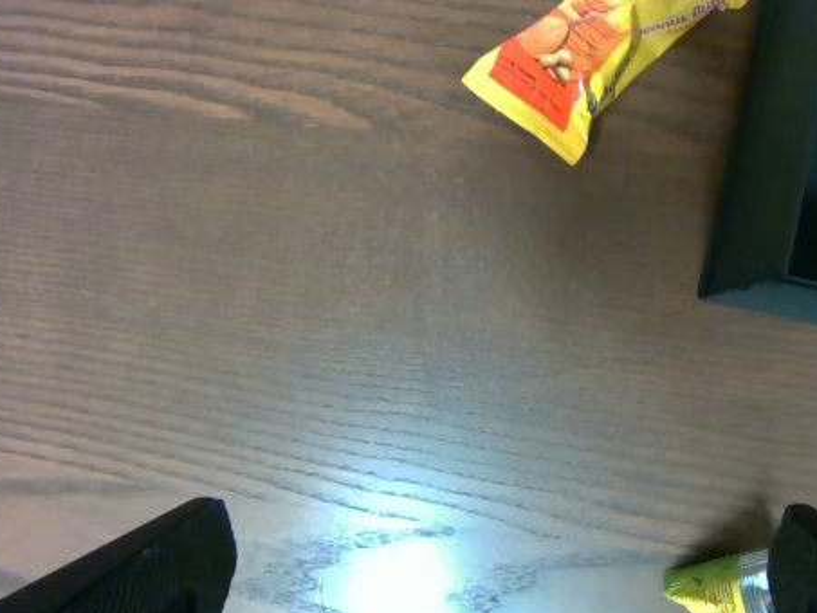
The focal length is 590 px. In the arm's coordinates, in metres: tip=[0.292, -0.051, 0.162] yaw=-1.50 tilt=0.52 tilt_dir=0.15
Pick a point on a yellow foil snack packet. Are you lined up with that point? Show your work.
Yellow foil snack packet: pixel (550, 78)
Spot straight below the gripper: (512, 423)
Offset right in the image ≈ 0.016 m
Offset up in the image ≈ 0.148 m
Image right, in the arm's axes = (cos(yaw), sin(yaw)) = (cos(-1.50), sin(-1.50)) = (0.071, -0.997)
Image up, in the arm's axes = (-sin(yaw), cos(yaw)) = (0.997, 0.071)
Move = offset right × image right + offset up × image up = 0.016 × (0.071, -0.997) + 0.148 × (0.997, 0.071) = (0.149, -0.005) m
Target = tip + move = (0.292, -0.051) + (0.149, -0.005) = (0.441, -0.056) m
Length of the move = √(0.149² + (-0.005)²) = 0.149 m
Lined up (within 0.02 m)? 0.149 ≥ 0.02, so no
